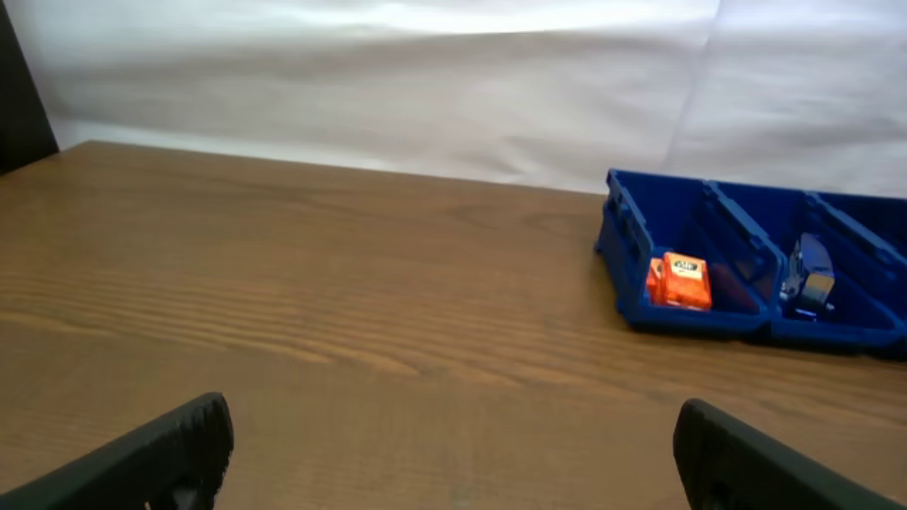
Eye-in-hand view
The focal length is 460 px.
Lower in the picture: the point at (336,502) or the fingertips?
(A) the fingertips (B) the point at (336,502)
(B)
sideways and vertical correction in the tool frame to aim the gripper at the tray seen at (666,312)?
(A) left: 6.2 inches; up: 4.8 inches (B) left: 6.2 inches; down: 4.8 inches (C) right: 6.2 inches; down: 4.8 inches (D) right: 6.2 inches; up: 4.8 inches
(C)
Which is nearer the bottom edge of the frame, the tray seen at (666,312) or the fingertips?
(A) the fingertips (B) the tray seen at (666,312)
(A)
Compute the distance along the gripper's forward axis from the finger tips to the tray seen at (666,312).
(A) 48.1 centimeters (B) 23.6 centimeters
(B)
